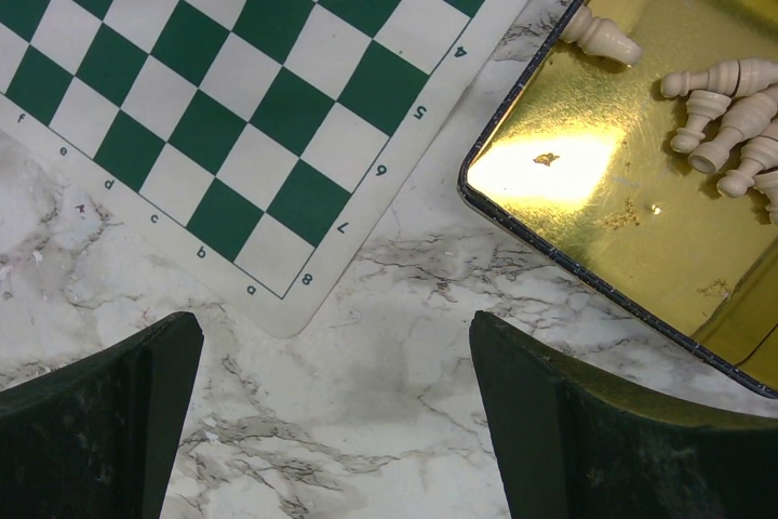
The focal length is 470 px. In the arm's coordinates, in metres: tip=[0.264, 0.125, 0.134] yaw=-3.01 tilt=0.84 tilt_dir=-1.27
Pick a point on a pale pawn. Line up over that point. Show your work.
Pale pawn: at (593, 31)
Spot straight below the gripper: (380, 284)
Error right in the image ≈ 0.105 m
Error up in the image ≈ 0.121 m
Image right, in the arm's axes = (cos(yaw), sin(yaw)) = (cos(-3.01), sin(-3.01)) = (-0.991, -0.131)
Image up, in the arm's axes = (-sin(yaw), cos(yaw)) = (0.131, -0.991)
Move = error right * image right + error up * image up = 0.105 * (-0.991, -0.131) + 0.121 * (0.131, -0.991) = (-0.088, -0.134) m
Goal = tip + move = (0.264, 0.125) + (-0.088, -0.134) = (0.176, -0.009) m
Distance to move = sqrt((-0.088)^2 + (-0.134)^2) = 0.160 m
Lined up already (within 0.02 m)? 0.160 >= 0.02, so no
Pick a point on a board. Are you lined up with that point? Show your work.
Board: at (237, 118)
Spot straight below the gripper: (380, 284)
Error right in the image ≈ -0.081 m
Error up in the image ≈ 0.096 m
Image right, in the arm's axes = (cos(yaw), sin(yaw)) = (cos(-3.01), sin(-3.01)) = (-0.991, -0.131)
Image up, in the arm's axes = (-sin(yaw), cos(yaw)) = (0.131, -0.991)
Move = error right * image right + error up * image up = -0.081 * (-0.991, -0.131) + 0.096 * (0.131, -0.991) = (0.093, -0.085) m
Goal = tip + move = (0.264, 0.125) + (0.093, -0.085) = (0.357, 0.040) m
Distance to move = sqrt(0.093^2 + (-0.085)^2) = 0.126 m
Lined up (within 0.02 m)? 0.126 >= 0.02, so no
